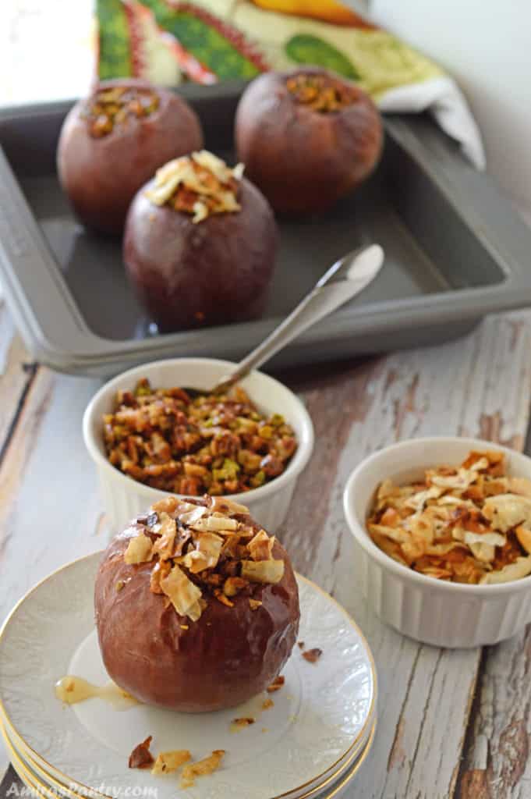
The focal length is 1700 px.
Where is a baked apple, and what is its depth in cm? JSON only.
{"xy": [196, 605], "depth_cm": 55.1}
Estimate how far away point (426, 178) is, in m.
0.86
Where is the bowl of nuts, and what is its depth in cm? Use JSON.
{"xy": [196, 438], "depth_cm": 66.7}
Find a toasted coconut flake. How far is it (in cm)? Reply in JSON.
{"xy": [182, 593], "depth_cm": 55.2}
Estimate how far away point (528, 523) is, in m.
0.63
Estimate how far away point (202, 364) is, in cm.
69.9
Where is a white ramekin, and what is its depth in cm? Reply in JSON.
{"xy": [196, 377], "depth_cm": 70.1}
